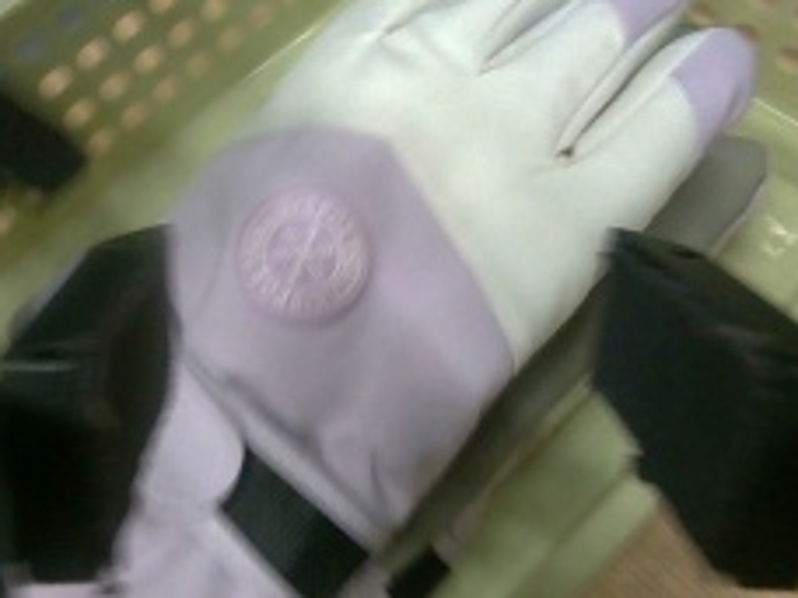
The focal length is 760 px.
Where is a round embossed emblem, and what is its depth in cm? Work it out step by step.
Position in the image: (302, 243)
Opposite edges: (239, 255), (369, 255)
Size in the image = 369 − 239 = 130 px
Physical size ≈ 2.7 cm
Depth = focal length × physical size ÷ size in the image = 760 × 2.7 ÷ 130 = 15.8 cm
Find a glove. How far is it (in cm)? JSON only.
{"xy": [390, 229], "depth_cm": 16.5}
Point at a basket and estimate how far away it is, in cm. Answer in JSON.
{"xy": [138, 43], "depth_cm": 25.6}
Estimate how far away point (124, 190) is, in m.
0.278
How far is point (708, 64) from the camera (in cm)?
17.9
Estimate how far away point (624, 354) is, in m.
0.089
